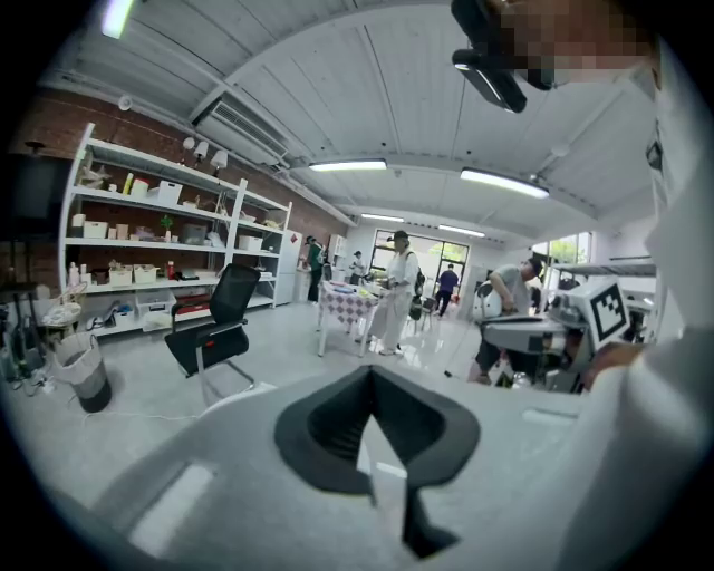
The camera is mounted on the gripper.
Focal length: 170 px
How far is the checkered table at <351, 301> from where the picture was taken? 1.95 m.
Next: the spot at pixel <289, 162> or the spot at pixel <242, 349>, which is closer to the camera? The spot at pixel <242, 349>.
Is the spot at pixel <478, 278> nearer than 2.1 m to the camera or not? No.
